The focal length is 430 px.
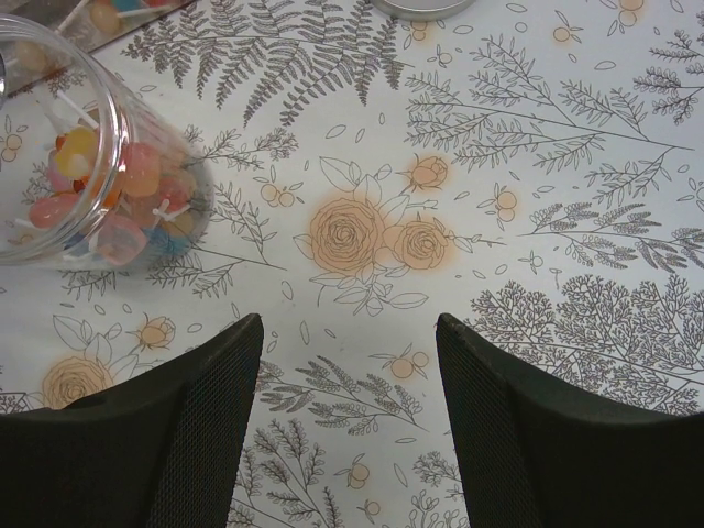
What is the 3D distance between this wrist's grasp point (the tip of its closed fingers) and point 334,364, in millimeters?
90

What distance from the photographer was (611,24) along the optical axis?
0.235 metres

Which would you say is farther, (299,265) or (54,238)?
(299,265)

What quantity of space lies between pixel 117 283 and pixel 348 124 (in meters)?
0.155

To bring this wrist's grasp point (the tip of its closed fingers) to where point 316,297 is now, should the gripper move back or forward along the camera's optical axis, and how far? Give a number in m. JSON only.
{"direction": "forward", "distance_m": 0.085}

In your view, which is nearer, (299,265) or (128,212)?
(128,212)

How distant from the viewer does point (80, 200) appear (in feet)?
0.470

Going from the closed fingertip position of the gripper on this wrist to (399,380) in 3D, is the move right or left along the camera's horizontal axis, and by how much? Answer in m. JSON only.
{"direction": "right", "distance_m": 0.027}

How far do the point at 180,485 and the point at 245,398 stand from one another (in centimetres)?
4.7

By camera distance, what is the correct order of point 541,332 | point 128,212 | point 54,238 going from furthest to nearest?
point 541,332, point 128,212, point 54,238

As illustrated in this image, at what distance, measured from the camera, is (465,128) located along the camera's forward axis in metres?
0.235

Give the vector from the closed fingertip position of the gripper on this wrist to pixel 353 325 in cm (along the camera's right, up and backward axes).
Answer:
(0.2, -1.1, -8.4)

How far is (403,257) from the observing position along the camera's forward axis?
0.234m

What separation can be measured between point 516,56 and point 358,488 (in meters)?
0.250

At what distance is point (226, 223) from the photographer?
0.779 feet

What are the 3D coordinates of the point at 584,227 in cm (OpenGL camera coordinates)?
(12.5, 2.2, -23.1)

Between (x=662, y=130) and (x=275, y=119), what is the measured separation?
0.211 meters

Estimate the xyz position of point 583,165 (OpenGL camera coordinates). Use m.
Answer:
(0.125, 0.056, -0.232)

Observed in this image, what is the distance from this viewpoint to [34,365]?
0.237 m

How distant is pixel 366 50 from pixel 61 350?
238mm

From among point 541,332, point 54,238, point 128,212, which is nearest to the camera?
point 54,238

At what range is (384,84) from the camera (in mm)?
237

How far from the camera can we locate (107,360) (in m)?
0.236

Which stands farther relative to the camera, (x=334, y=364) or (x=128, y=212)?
(x=334, y=364)

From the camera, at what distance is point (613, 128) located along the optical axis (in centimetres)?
23.3

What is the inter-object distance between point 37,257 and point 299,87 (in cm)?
15.5

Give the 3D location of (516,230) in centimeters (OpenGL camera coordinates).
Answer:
(8.8, 2.1, -23.2)
